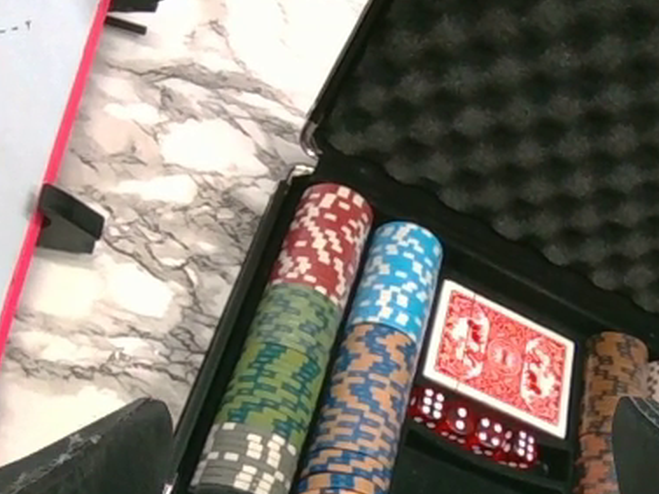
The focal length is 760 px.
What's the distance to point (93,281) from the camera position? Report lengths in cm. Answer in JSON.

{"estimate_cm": 37.3}

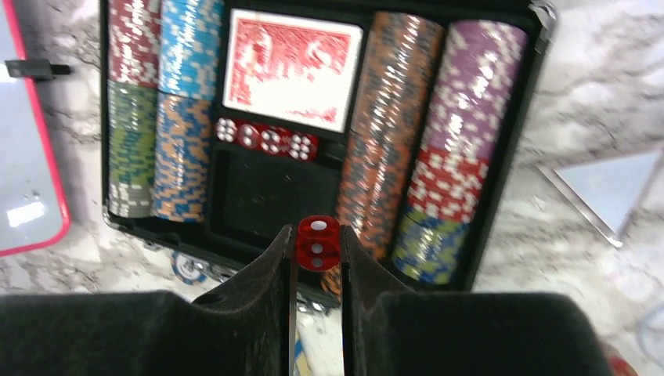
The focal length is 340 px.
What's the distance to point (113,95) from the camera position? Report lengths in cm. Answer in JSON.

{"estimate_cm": 24.2}

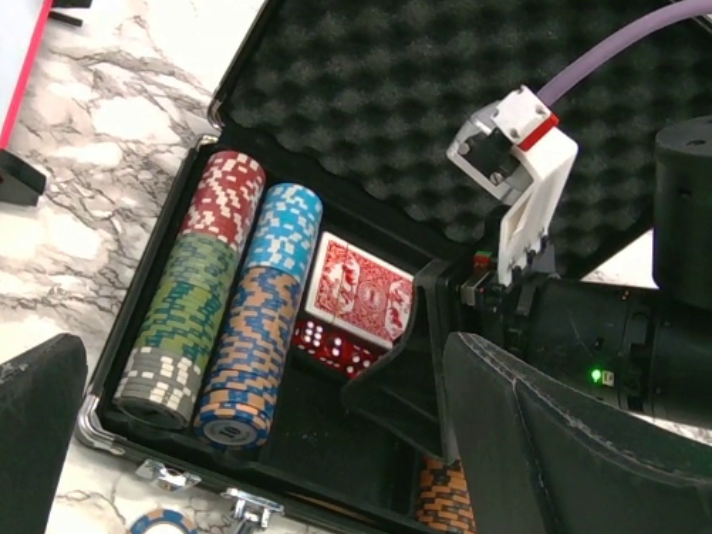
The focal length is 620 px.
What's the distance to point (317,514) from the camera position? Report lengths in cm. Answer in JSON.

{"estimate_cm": 32.1}

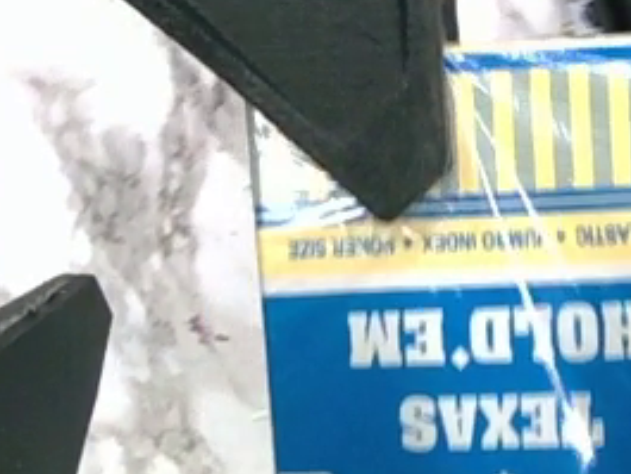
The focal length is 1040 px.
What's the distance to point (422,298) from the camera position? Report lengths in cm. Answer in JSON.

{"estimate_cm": 13.8}

